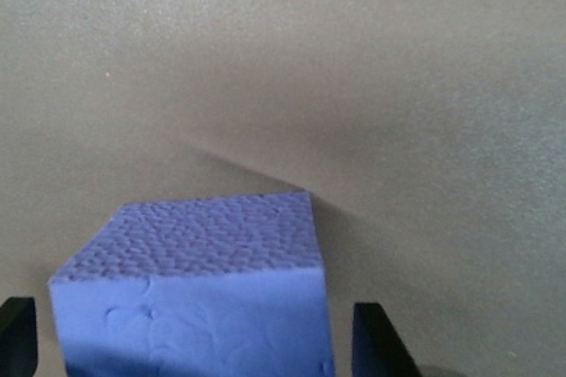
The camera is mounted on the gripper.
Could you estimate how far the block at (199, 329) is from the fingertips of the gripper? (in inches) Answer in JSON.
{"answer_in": 2.1}
